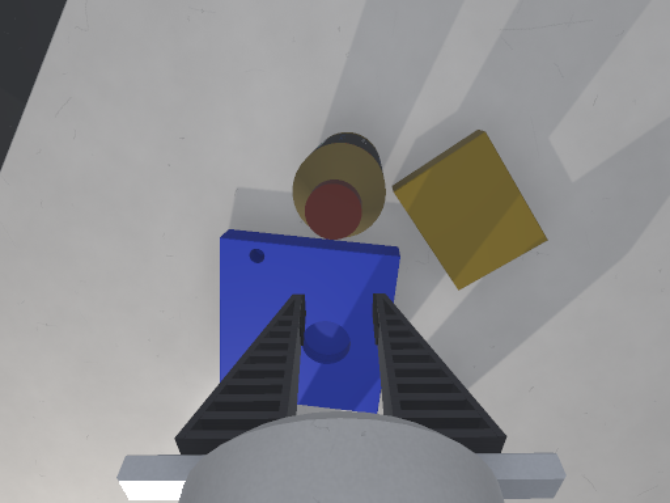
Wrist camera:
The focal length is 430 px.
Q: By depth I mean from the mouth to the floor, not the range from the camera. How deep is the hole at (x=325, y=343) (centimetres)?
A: 1.6
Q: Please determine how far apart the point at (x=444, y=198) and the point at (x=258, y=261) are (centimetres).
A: 16.9
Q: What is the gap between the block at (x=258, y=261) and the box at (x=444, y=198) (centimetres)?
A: 2.5
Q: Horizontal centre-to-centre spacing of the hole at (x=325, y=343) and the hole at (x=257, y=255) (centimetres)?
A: 10.4
